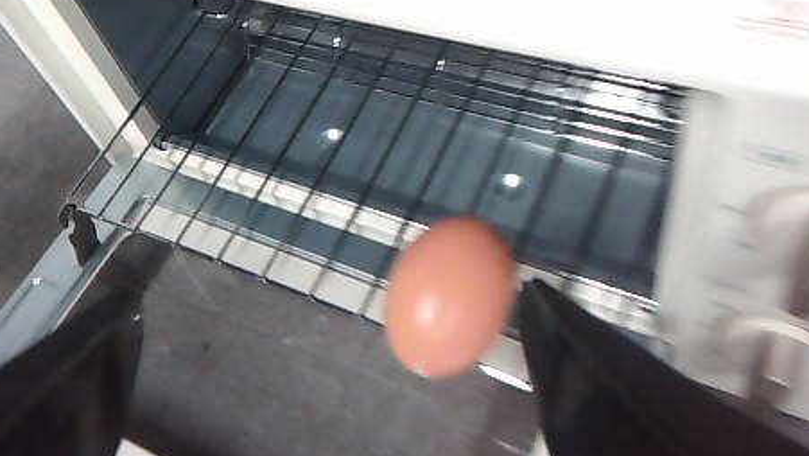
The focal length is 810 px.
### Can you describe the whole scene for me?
The view looks down at a white toaster oven with its door open and its wire rack partly sticking out. A brown egg is in front of the rack, next to one of the dark gripper fingers that reach in from the bottom corners. Control knobs are on the oven's right side, and the surface below is dark grey.

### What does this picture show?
A brown egg is by the dark fingers of a gripper, in front of an open toaster oven with a wire rack.

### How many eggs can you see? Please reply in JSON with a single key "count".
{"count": 1}

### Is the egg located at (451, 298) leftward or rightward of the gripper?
right

